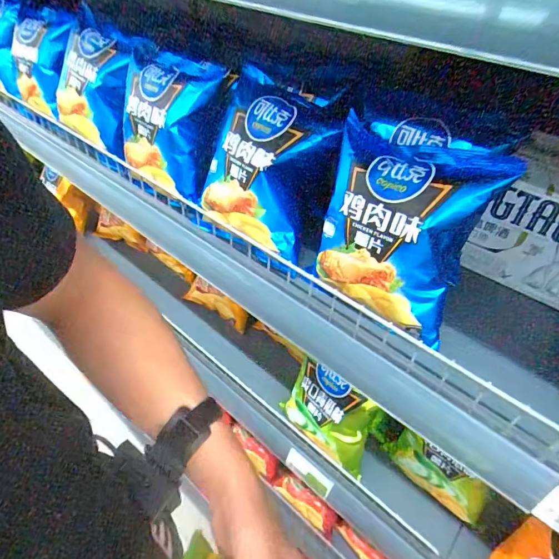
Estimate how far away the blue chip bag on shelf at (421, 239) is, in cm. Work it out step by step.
Opposite edges: (442, 122), (356, 301)
Actual size ~ 18.7 cm
Size in pixels = sqrt((442 - 356)**2 + (301 - 122)**2) = 199 px
Focal length ~ 390 px
Depth = focal length * actual size / size in pixels = 390 * 18.7 / 199 = 36.6 cm
